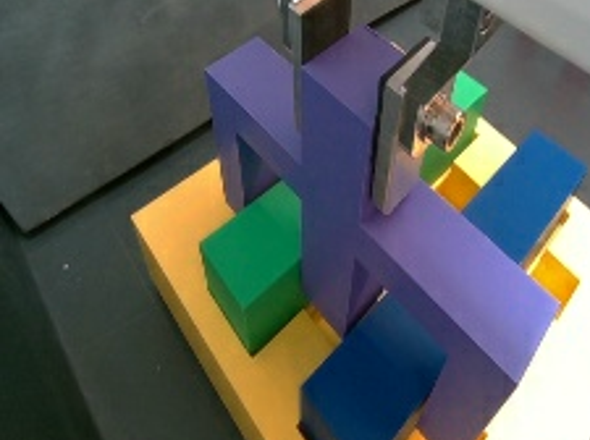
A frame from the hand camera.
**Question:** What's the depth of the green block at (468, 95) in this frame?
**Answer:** About 26.5 cm.

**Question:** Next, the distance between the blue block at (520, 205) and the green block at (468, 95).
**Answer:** The distance is about 6.9 cm.

